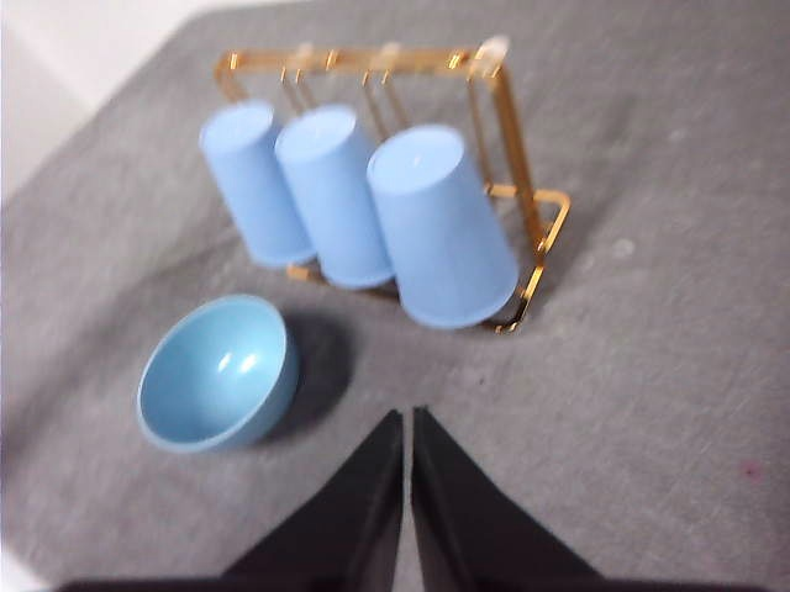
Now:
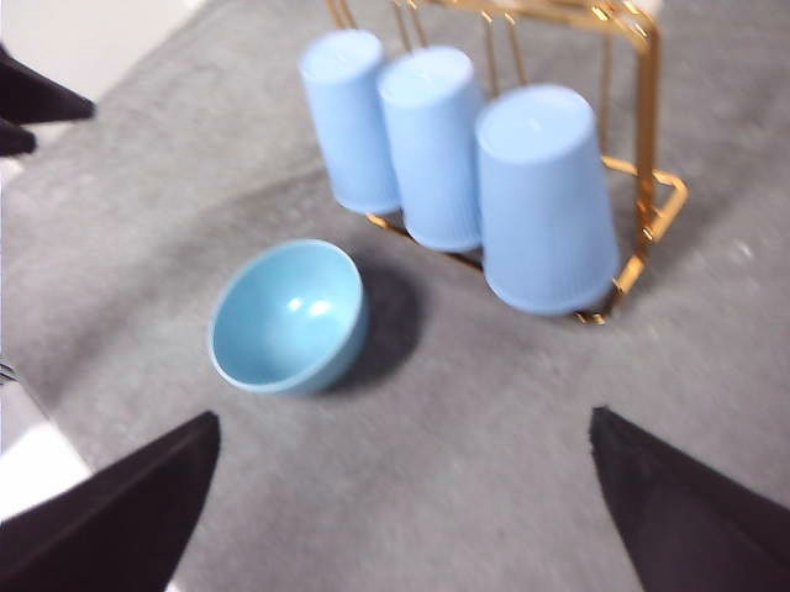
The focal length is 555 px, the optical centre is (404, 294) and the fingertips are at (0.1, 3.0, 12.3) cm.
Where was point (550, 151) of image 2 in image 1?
[432, 179]
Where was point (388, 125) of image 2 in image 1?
[289, 181]
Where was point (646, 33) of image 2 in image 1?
[494, 73]
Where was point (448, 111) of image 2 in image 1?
[341, 160]
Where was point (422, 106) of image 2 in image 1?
[316, 159]
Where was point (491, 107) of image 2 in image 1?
[378, 151]
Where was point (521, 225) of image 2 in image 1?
[421, 248]
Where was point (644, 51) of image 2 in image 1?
[497, 87]
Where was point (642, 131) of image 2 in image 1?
[511, 154]
